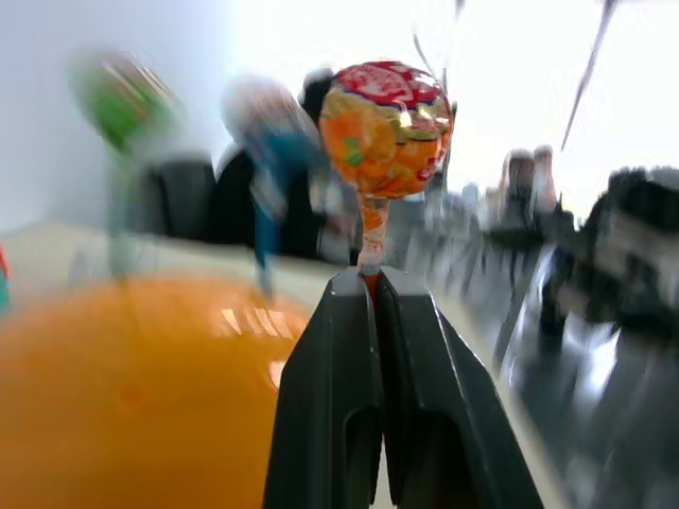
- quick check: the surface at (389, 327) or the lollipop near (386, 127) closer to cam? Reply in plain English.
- That's the surface at (389, 327).
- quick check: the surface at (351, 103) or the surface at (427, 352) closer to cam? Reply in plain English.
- That's the surface at (427, 352).
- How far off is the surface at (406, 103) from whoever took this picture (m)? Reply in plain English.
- Somewhere near 0.097m.
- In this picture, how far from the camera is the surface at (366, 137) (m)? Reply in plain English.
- Around 0.097m.
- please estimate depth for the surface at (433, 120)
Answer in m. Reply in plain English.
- Looks like 0.097m.
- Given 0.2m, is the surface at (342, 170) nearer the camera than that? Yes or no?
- yes
